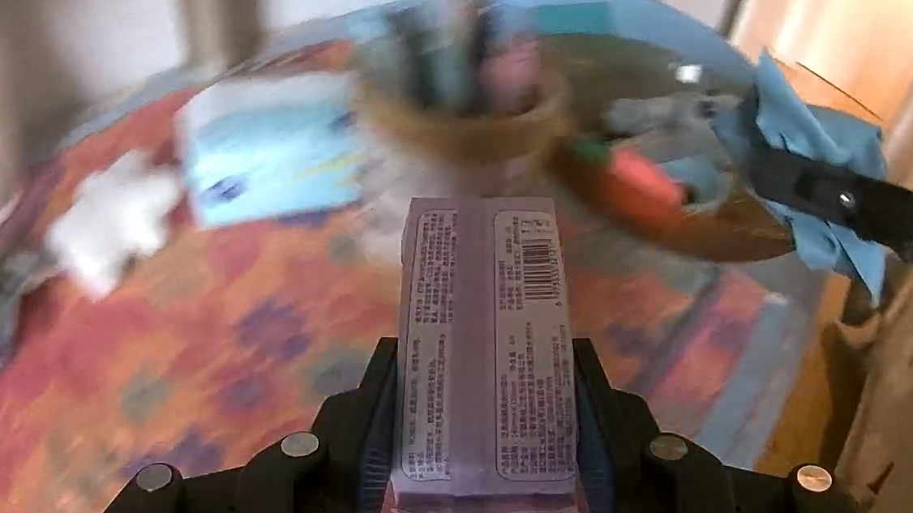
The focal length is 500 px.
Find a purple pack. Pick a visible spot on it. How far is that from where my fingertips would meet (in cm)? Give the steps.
Where the fingertips would meet: at (479, 353), depth ≈ 13.1 cm
Purple pack: at (484, 356), depth ≈ 10.6 cm
Forward = object depth − fingertip depth = 10.6 − 13.1 = -2.5 cm
Right of the fingertips ≈ 0.1 cm
Down from the fingertips ≈ -0.6 cm
Straight-line distance = √(forward² + right² + down²) = √((-2.5)² + 0.1² + (-0.6)²) = 2.6 cm
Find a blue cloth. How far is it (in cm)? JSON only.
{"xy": [772, 115], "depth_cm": 15.6}
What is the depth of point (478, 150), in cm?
19.5
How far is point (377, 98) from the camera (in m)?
0.19
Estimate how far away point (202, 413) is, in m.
0.20
